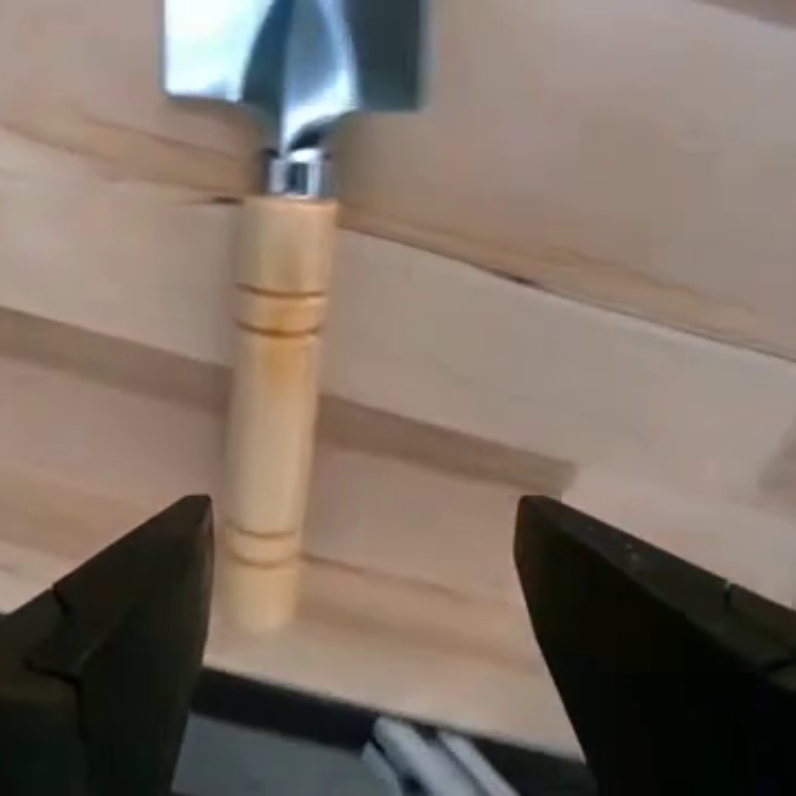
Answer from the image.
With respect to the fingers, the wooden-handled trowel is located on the left.
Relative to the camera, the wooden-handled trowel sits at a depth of thirteen centimetres.
